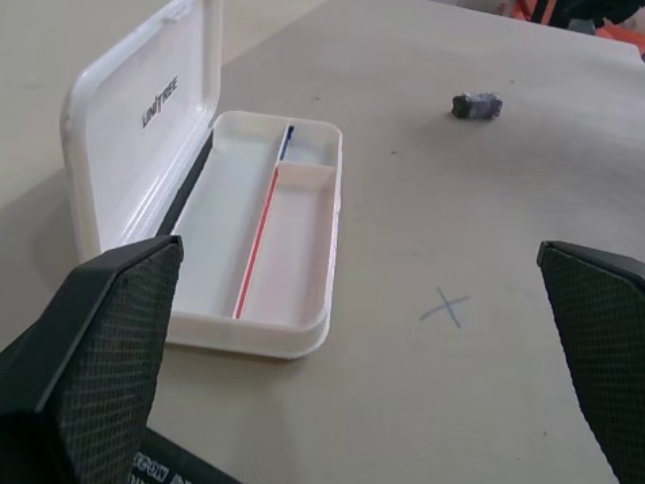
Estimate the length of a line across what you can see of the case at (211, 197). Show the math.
Real span ≈ 12.7 cm
Edges: (98, 60), (325, 334)
Span in the image = √((325 − 98)² + (334 − 60)²) = 356 px
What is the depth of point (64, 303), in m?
0.070
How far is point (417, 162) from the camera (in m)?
0.356
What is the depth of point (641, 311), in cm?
7.1
